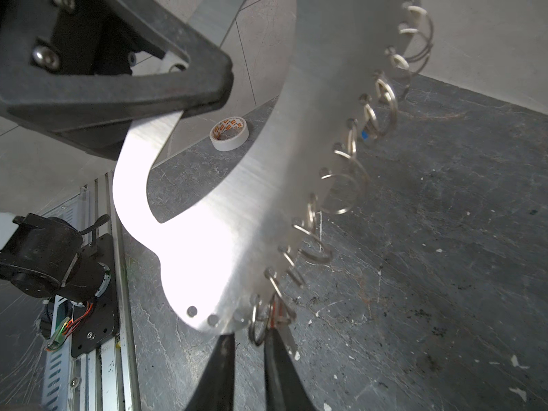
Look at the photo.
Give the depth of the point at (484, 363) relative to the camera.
24.7 centimeters, roughly.

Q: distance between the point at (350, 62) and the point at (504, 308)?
Best guess: 31.5 centimeters.

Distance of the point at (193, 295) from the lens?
Roughly 8.4 centimeters from the viewpoint.

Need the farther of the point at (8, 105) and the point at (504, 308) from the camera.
The point at (504, 308) is more distant.

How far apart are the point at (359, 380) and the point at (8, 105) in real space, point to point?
They're about 32.4 centimeters apart.

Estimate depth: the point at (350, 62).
9.1 centimeters or so.

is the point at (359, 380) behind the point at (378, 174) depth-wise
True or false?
false

